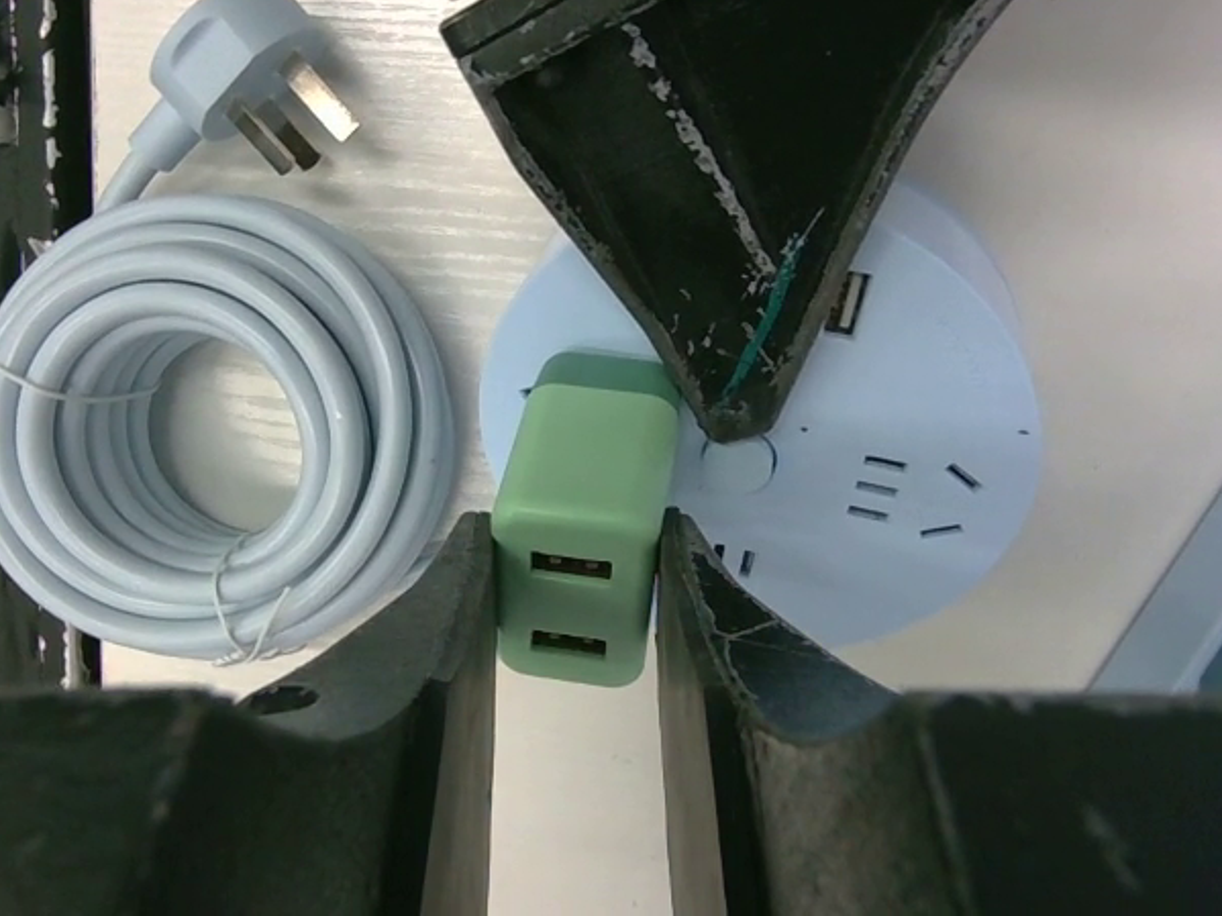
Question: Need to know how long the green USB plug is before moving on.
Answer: 5.6 centimetres, roughly.

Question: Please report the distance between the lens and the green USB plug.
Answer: That's 13.0 centimetres.

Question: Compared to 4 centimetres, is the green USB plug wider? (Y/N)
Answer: N.

